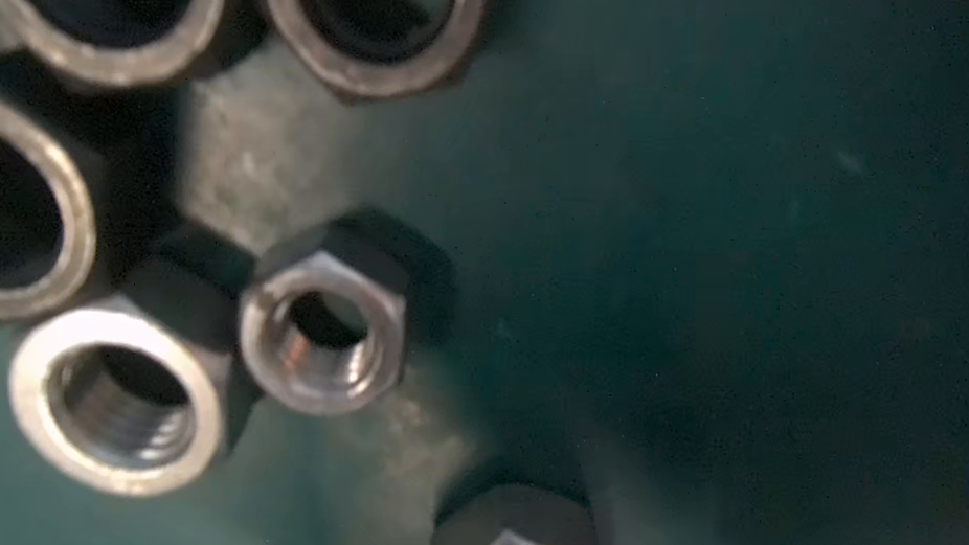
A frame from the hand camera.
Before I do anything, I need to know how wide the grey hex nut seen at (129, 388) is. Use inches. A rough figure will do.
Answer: roughly 1 in
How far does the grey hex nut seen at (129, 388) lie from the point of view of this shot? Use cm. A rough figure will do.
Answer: Roughly 9 cm.
